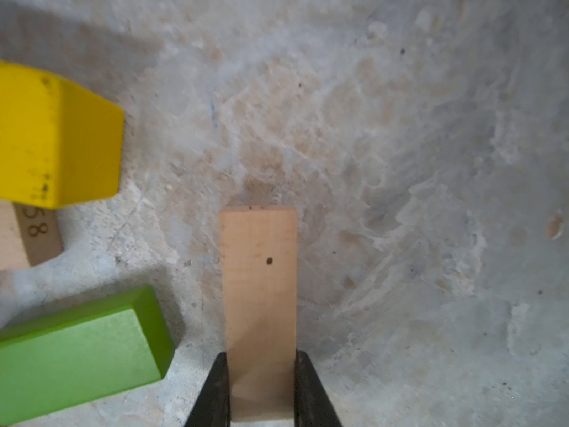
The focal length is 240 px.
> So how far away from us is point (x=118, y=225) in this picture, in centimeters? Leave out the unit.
8.2
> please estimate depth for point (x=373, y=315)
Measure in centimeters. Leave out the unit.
10.2
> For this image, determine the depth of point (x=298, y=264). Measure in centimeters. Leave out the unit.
9.4
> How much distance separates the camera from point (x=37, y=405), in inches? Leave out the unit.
2.8
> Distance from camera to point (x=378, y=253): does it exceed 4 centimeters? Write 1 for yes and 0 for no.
1
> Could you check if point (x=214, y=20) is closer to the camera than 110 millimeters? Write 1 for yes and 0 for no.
1
